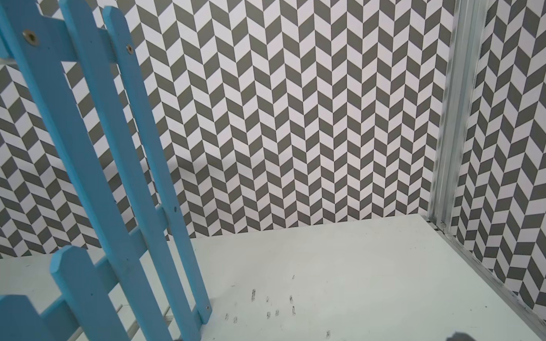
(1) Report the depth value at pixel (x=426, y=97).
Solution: Approx. 0.423 meters.
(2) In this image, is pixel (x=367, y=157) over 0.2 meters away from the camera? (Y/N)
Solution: Y.
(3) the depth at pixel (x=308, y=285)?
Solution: Approx. 0.342 meters.
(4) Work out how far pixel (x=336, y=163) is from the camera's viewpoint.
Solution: Approx. 0.458 meters.
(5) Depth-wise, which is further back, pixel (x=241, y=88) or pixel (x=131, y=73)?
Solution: Pixel (x=241, y=88).
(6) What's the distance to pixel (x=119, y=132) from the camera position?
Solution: Approx. 0.188 meters.
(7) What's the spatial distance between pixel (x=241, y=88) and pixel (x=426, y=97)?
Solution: Approx. 0.305 meters.
